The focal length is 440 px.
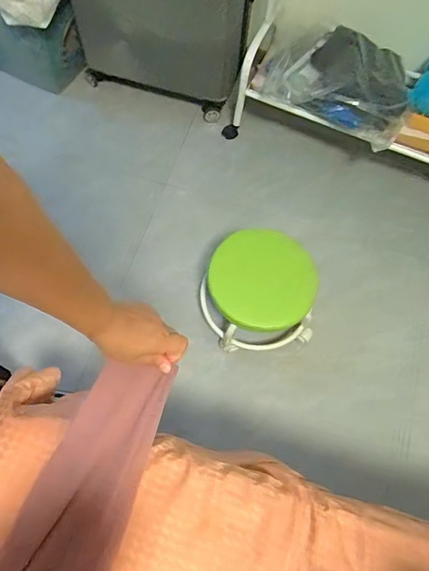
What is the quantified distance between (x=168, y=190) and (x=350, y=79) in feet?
1.894

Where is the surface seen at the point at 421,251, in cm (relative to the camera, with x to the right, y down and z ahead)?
(61.6, -10.1, 131.2)

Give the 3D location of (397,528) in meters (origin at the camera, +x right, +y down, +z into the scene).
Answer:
(0.231, 0.307, 0.556)

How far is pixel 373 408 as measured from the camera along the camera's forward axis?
1.125 meters

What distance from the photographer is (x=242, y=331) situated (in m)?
1.098

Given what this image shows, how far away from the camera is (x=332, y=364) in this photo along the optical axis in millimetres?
1173

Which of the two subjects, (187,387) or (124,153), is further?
(124,153)

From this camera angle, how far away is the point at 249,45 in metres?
1.320

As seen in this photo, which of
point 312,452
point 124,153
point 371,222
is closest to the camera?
point 312,452

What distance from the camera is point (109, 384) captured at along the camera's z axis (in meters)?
0.558

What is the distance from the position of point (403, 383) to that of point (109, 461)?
3.065 feet

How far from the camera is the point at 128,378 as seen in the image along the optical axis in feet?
1.848

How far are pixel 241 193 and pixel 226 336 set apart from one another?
1.587 feet

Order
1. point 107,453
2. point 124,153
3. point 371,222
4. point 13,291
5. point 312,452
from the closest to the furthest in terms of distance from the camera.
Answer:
point 13,291 → point 107,453 → point 312,452 → point 371,222 → point 124,153

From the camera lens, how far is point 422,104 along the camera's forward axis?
1.282 m

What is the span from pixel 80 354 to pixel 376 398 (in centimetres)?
77.9

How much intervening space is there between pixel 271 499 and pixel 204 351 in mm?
606

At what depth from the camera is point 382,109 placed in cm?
112.3

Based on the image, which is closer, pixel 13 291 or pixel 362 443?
pixel 13 291

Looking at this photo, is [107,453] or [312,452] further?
[312,452]

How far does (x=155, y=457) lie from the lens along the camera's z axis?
55.5 cm

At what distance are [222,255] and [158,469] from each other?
56.1cm

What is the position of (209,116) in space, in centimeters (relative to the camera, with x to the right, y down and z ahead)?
(-1.7, -54.9, 143.0)
